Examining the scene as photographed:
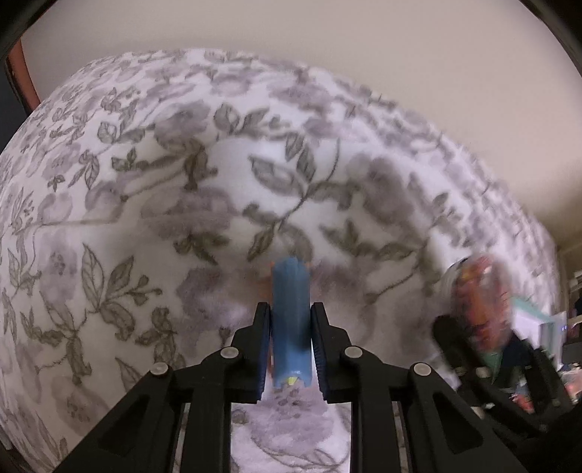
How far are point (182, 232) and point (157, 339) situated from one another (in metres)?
0.08

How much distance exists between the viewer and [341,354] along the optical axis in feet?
0.24

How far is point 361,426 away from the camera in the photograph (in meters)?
0.04

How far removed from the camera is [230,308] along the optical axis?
0.14 meters

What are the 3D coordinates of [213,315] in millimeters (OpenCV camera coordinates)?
(-49, 50, 134)

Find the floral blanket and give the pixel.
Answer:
(177,181)

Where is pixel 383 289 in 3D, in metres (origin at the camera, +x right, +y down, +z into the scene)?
(0.069, 0.039, 0.159)

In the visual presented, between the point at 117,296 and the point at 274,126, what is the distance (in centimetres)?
20.0

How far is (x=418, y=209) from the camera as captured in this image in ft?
0.64

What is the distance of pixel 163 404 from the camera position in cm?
4.5

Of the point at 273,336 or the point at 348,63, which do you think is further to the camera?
the point at 348,63

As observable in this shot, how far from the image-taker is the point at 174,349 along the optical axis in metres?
0.12

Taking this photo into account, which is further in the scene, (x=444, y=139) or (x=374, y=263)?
(x=444, y=139)

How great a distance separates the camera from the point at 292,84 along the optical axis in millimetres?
243

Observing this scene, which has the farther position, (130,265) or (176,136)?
(176,136)

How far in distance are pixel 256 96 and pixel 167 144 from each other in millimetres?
112

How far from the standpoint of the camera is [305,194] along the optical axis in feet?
0.58

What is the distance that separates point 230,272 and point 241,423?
103mm
